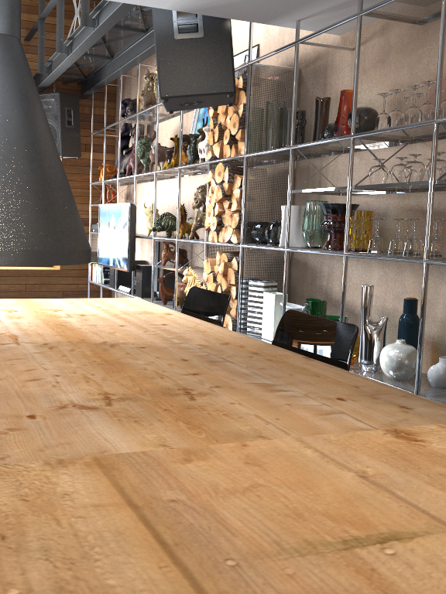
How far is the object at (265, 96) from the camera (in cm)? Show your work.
Edge pixels: (247, 97), (292, 97)
True size ≈ 29.0 cm
Size in the image = 292 - 247 = 45 px
Focal length ≈ 690 px
Distance = focal length * true size / size in the image = 690 * 29.0 / 45 = 444.7 cm
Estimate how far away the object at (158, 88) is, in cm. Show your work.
Edge pixels: (156, 72), (161, 104)
True size ≈ 28.3 cm
Size in the image = sqrt((161 - 156)^2 + (104 - 72)^2) = 32 px
Distance = focal length * true size / size in the image = 690 * 28.3 / 32 = 610.2 cm
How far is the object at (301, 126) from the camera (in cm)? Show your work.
Edge pixels: (302, 109), (298, 144)
True size ≈ 19.9 cm
Size in the image = sqrt((302 - 298)^2 + (144 - 109)^2) = 35 px
Distance = focal length * true size / size in the image = 690 * 19.9 / 35 = 392.3 cm
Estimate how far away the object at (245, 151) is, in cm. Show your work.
Edge pixels: (239, 141), (275, 149)
True size ≈ 24.3 cm
Size in the image = sqrt((275 - 239)^2 + (149 - 141)^2) = 37 px
Distance = focal length * true size / size in the image = 690 * 24.3 / 37 = 453.2 cm
